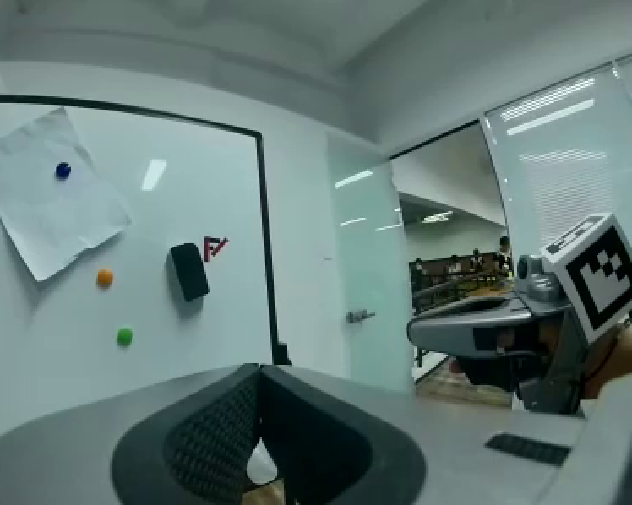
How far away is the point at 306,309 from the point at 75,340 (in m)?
1.331

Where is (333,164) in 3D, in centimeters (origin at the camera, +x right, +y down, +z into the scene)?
(15.5, -69.5, 198.7)

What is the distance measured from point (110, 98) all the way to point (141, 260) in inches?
49.38

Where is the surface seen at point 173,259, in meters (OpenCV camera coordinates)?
(-0.277, 0.015, 0.447)

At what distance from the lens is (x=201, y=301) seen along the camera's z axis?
50.3 cm

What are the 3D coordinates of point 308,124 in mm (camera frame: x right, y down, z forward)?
(-32, -1014, 1896)

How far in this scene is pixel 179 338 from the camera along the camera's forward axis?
1.513ft

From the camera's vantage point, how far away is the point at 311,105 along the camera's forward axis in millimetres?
2091

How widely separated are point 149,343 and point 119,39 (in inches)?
76.69

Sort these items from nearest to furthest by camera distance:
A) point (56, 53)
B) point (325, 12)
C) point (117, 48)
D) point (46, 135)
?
point (46, 135), point (56, 53), point (117, 48), point (325, 12)

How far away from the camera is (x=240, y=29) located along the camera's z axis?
67.78 inches

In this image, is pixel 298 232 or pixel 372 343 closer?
pixel 298 232

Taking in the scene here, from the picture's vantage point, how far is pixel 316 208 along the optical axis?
178.3 centimetres

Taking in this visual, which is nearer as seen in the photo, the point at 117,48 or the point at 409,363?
the point at 117,48

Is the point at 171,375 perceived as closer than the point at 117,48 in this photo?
Yes

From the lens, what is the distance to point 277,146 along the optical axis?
1.649m

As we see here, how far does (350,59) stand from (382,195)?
5.106 ft

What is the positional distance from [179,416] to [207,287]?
1.511 feet

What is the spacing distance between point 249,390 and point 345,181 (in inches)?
81.60

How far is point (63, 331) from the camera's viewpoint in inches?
12.13

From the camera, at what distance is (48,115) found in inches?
11.17

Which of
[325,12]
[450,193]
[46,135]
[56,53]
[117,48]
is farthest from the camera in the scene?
[450,193]

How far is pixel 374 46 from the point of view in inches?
89.45
